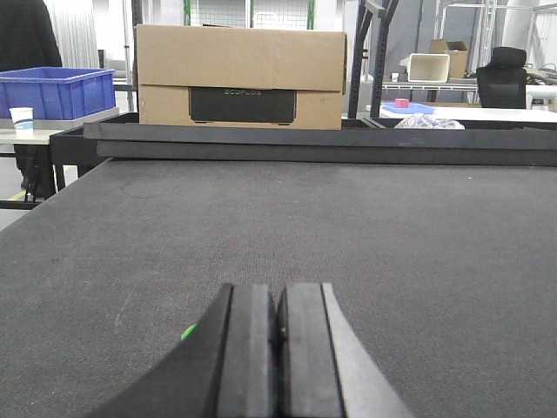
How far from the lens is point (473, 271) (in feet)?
1.64

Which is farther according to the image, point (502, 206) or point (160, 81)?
point (160, 81)

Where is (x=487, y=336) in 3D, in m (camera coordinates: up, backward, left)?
(-0.130, -0.386, -0.196)

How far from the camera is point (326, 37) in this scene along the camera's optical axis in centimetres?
94.1

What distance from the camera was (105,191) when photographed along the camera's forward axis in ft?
2.50

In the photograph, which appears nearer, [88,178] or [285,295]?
[285,295]

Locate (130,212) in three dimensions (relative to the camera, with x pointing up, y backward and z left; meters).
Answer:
(-0.034, -0.660, 0.208)

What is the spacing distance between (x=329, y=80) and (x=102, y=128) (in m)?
0.51

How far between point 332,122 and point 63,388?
0.78 m

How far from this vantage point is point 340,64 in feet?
3.12

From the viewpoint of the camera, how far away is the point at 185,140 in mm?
947

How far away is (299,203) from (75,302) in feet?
1.24

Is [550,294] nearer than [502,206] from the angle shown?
Yes

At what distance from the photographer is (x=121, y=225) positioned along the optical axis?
61.0 cm

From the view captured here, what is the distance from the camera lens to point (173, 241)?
557mm

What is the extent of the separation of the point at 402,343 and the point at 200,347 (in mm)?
332

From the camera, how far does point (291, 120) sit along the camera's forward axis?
97.3cm

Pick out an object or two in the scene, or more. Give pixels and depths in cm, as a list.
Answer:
- bin (57, 91): 146.7 cm
- box (239, 75): 94.6 cm
